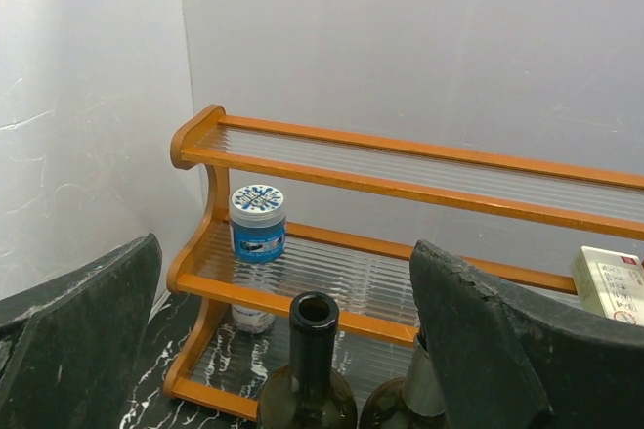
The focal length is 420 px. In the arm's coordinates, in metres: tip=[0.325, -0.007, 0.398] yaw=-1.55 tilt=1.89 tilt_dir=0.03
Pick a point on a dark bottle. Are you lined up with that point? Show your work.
Dark bottle: at (306, 397)
Going straight down, the gripper lands at: (276, 382)
Gap right in the picture ≈ 0.020 m
Gap up in the picture ≈ 0.048 m, ignoring height (the point only appears below the landing spot because of the viewpoint)
Picture right, in the arm's axes = (cos(yaw), sin(yaw)) = (cos(-1.55), sin(-1.55)) = (0.021, -1.000)
Picture up, in the arm's axes = (-sin(yaw), cos(yaw)) = (1.000, 0.021)
Move = gap right × picture right + gap up × picture up = 0.020 × (0.021, -1.000) + 0.048 × (1.000, 0.021) = (0.048, -0.019) m
Goal = tip + move = (0.325, -0.007) + (0.048, -0.019) = (0.373, -0.026) m
Distance to move = √(0.048² + (-0.019)²) = 0.052 m
Lined up (within 0.02 m)? 0.052 ≥ 0.02, so no
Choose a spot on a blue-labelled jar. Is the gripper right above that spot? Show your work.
Blue-labelled jar: at (257, 199)
Going straight down, the gripper lands at: (276, 382)
Gap right in the picture ≈ -0.025 m
Gap up in the picture ≈ 0.277 m
Picture right, in the arm's axes = (cos(yaw), sin(yaw)) = (cos(-1.55), sin(-1.55)) = (0.021, -1.000)
Picture up, in the arm's axes = (-sin(yaw), cos(yaw)) = (1.000, 0.021)
Move = gap right × picture right + gap up × picture up = -0.025 × (0.021, -1.000) + 0.277 × (1.000, 0.021) = (0.276, 0.031) m
Goal = tip + move = (0.325, -0.007) + (0.276, 0.031) = (0.601, 0.024) m
Distance to move = √(0.276² + 0.031²) = 0.278 m
Lined up (within 0.02 m)? 0.278 ≥ 0.02, so no
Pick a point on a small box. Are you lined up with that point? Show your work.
Small box: at (617, 292)
Going straight down, the gripper lands at: (276, 382)
Gap right in the picture ≈ 0.327 m
Gap up in the picture ≈ 0.174 m
Picture right, in the arm's axes = (cos(yaw), sin(yaw)) = (cos(-1.55), sin(-1.55)) = (0.021, -1.000)
Picture up, in the arm's axes = (-sin(yaw), cos(yaw)) = (1.000, 0.021)
Move = gap right × picture right + gap up × picture up = 0.327 × (0.021, -1.000) + 0.174 × (1.000, 0.021) = (0.181, -0.323) m
Goal = tip + move = (0.325, -0.007) + (0.181, -0.323) = (0.506, -0.330) m
Distance to move = √(0.181² + (-0.323)²) = 0.370 m
Lined up (within 0.02 m)? 0.370 ≥ 0.02, so no
